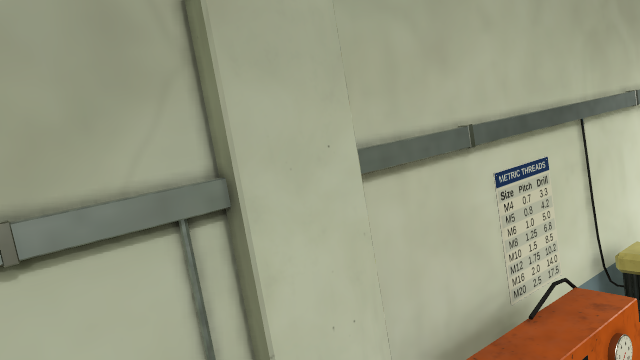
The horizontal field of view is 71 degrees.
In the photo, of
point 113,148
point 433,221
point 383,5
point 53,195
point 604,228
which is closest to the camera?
point 53,195

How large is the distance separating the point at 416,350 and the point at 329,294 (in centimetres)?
56.3

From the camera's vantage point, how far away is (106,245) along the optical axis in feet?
3.484

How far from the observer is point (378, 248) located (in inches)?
60.44

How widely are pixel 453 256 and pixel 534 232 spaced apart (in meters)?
0.555

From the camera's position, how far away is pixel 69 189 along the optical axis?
1.020m

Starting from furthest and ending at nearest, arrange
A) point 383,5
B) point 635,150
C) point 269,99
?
point 635,150 > point 383,5 > point 269,99

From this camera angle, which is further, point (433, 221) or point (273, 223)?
point (433, 221)

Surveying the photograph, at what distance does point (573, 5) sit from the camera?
2283 mm

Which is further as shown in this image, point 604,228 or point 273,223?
point 604,228

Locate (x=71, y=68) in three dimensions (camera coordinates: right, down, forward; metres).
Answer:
(-0.563, -0.252, 1.025)

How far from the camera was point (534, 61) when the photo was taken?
2.080 meters

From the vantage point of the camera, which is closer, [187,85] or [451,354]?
[187,85]

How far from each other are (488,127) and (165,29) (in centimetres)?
125.9

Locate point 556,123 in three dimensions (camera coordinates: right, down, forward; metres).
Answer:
(1.089, -0.260, 2.086)

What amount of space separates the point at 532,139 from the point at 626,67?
1076 millimetres

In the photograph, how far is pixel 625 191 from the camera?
8.489ft

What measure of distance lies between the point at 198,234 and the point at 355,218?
0.446m

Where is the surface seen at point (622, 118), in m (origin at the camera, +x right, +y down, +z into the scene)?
(1.721, -0.350, 2.577)

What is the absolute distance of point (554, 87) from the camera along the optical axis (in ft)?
7.132

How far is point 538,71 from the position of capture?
209.7cm

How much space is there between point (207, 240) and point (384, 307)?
0.682m

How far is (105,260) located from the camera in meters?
1.060
